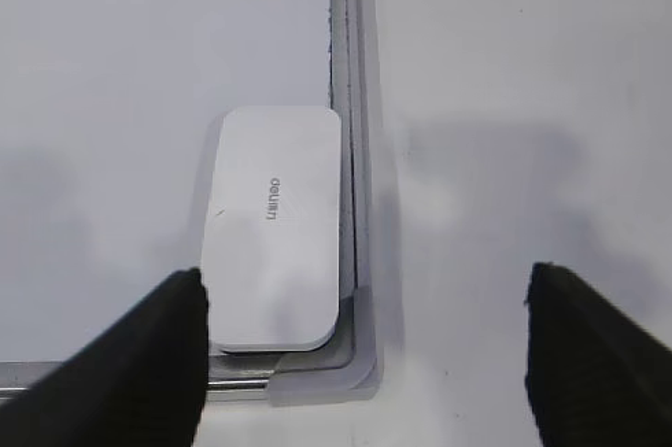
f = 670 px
Point to the white eraser, then give the depth in mm.
=> x=276, y=226, 301 millimeters
